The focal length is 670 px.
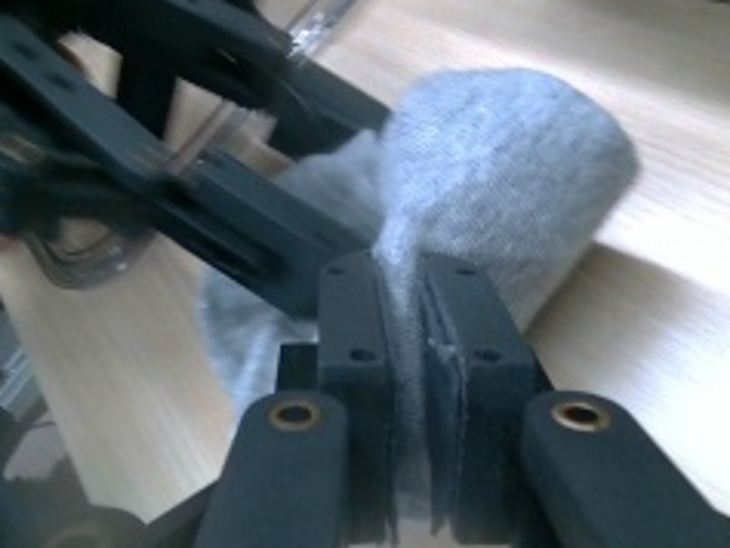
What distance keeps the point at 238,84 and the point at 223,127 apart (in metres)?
0.060

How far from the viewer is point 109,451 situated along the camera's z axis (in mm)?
188

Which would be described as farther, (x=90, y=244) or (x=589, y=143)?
(x=90, y=244)

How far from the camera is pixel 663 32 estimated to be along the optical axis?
0.523 feet

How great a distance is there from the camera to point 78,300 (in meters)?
0.227

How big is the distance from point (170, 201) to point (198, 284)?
0.091m

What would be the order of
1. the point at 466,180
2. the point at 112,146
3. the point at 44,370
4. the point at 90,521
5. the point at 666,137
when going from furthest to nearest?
the point at 44,370
the point at 666,137
the point at 112,146
the point at 466,180
the point at 90,521

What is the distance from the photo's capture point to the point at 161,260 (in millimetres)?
214

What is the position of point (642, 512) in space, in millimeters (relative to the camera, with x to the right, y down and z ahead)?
(23, 20, 56)

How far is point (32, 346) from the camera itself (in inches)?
9.00

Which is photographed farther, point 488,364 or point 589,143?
point 589,143

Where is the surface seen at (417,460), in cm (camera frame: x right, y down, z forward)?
(0.7, 2.5, 9.0)

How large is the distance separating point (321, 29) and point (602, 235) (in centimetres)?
12.6

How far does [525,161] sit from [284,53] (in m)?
0.088

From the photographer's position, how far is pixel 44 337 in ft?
0.747

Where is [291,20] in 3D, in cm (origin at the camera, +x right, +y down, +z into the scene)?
(-2.6, -9.0, 23.4)

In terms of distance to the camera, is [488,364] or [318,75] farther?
[318,75]

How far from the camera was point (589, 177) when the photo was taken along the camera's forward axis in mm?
99

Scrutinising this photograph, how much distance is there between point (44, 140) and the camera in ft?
0.392

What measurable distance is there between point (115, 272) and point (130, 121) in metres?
0.110

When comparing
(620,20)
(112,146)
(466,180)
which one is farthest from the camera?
(620,20)

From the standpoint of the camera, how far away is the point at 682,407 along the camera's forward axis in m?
0.122
